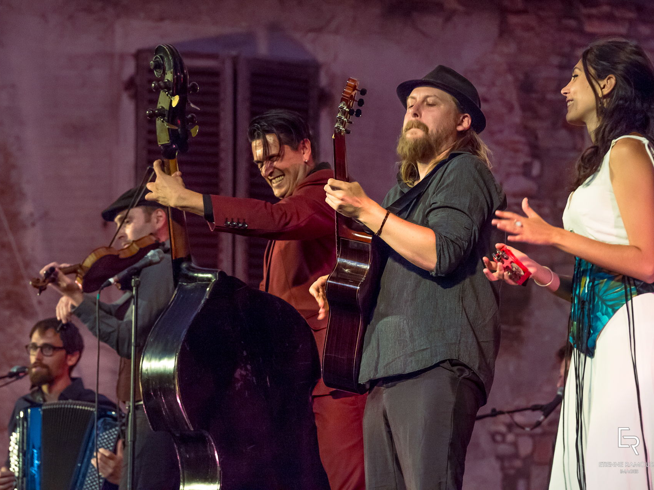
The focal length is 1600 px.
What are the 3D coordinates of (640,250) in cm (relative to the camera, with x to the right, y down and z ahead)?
(86, 2, 438)

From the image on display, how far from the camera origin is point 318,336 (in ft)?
19.9

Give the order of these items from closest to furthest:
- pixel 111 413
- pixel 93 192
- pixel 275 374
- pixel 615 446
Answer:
pixel 615 446 < pixel 275 374 < pixel 111 413 < pixel 93 192

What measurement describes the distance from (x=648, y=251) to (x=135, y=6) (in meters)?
8.07

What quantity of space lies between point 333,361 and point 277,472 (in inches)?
30.7

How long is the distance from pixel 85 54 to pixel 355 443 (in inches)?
255

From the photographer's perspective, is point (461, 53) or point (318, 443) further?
point (461, 53)

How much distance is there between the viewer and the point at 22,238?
1139 centimetres

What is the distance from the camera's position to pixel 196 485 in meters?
5.24

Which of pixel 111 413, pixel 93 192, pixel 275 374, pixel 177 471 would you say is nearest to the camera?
pixel 275 374

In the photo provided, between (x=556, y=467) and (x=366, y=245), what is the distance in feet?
2.93

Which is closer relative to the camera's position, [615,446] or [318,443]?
[615,446]

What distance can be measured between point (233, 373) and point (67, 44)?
6.56 meters

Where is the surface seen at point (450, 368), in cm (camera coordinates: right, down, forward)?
(35, 35, 450)

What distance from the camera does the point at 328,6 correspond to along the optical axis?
12.5 meters

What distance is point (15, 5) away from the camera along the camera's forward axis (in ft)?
38.1

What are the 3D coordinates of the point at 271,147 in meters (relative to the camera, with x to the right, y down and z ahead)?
(-0.24, -0.43, 6.96)

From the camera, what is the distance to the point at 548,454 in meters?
12.5

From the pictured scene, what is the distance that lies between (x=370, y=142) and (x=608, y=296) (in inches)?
307

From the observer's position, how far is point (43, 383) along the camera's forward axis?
10.3 m

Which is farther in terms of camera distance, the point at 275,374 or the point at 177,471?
the point at 177,471

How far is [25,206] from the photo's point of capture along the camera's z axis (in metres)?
11.5

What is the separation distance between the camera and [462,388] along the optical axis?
4.47 metres
